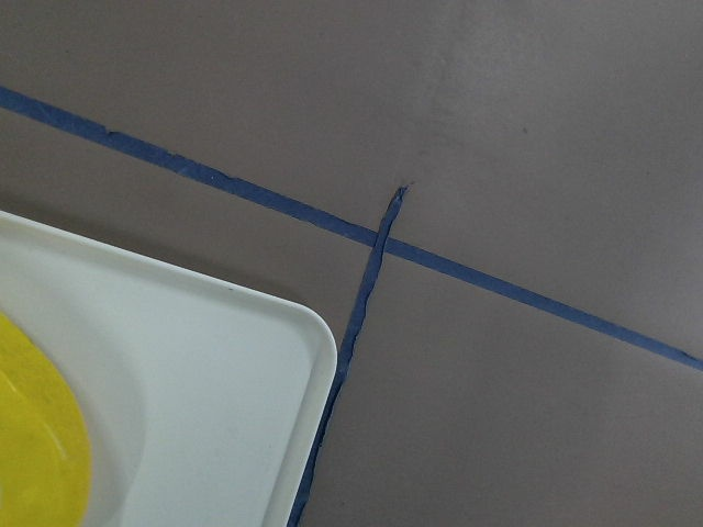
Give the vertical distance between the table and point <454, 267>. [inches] about 0.0 inches
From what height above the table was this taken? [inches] about 11.7 inches
